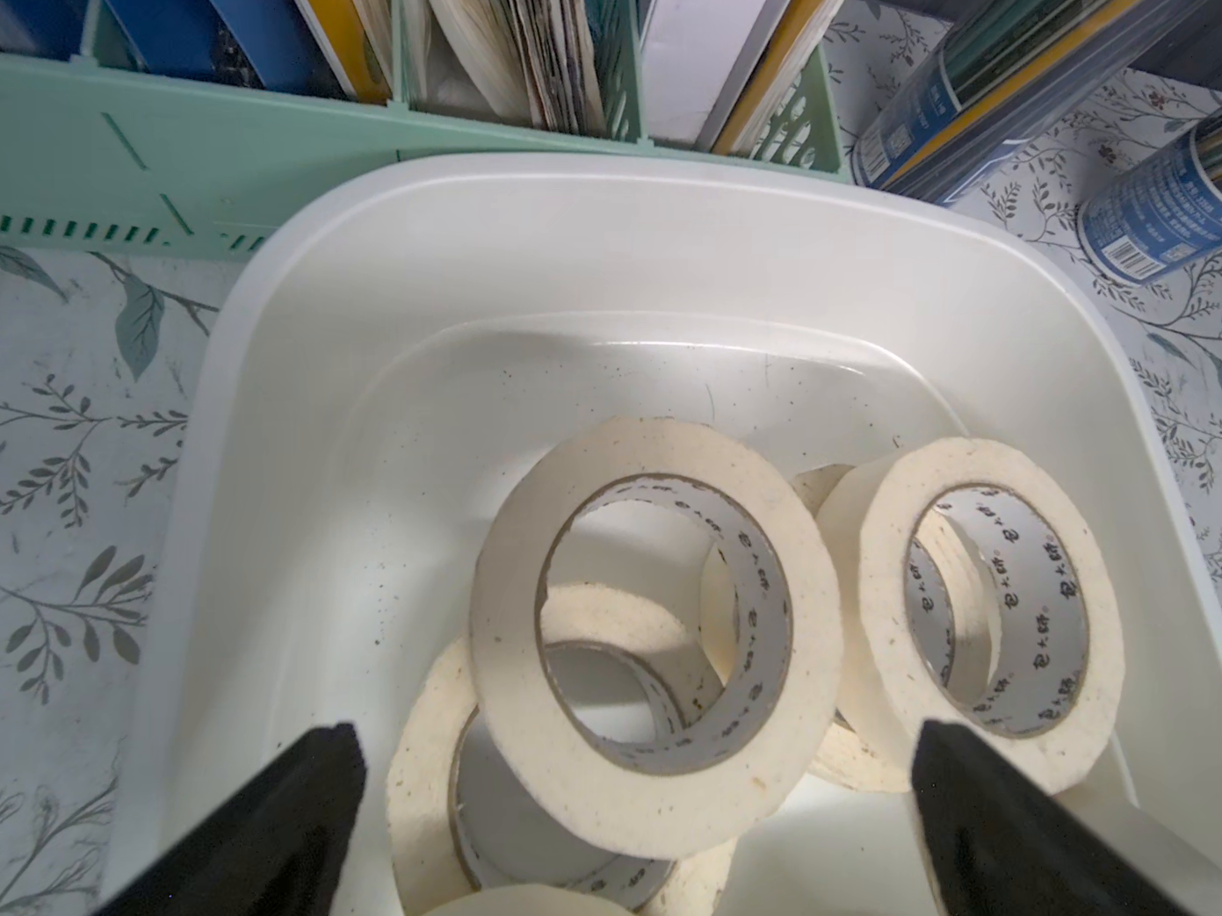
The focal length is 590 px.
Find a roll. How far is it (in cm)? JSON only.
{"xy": [662, 799], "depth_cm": 16.0}
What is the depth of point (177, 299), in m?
0.233
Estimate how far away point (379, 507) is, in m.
0.229
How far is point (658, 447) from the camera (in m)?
0.188
